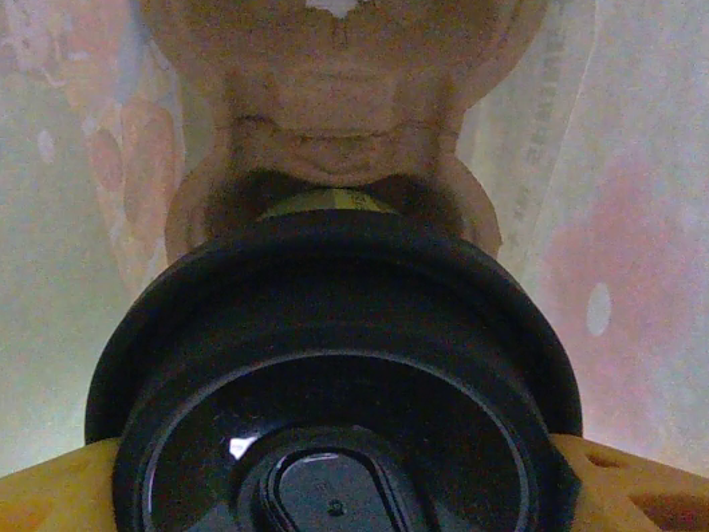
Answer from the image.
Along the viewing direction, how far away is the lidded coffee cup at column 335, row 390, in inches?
3.0 in.
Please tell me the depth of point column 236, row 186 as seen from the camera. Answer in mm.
157 mm.
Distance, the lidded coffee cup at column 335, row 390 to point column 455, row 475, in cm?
2.3 cm.
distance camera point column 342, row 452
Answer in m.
0.077 m.
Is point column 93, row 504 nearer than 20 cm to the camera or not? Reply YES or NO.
YES.
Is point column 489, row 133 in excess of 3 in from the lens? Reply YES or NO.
YES.
